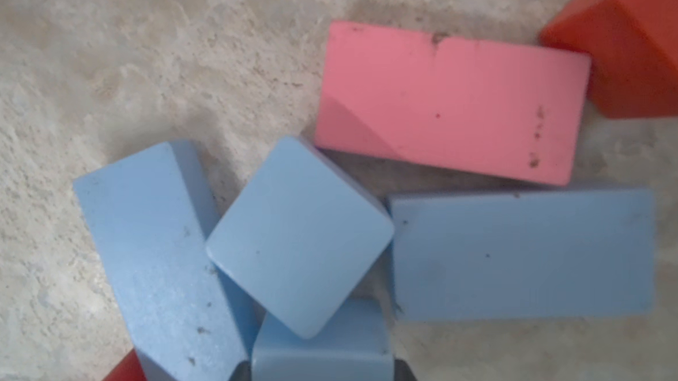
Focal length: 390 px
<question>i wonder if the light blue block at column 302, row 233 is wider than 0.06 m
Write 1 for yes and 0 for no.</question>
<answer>0</answer>
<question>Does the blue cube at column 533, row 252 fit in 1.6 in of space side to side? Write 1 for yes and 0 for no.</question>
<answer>1</answer>
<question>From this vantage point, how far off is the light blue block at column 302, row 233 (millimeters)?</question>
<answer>roughly 84 mm</answer>
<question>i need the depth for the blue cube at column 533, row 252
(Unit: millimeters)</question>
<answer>roughly 94 mm</answer>
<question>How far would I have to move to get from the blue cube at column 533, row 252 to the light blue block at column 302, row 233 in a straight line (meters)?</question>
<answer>roughly 0.057 m</answer>
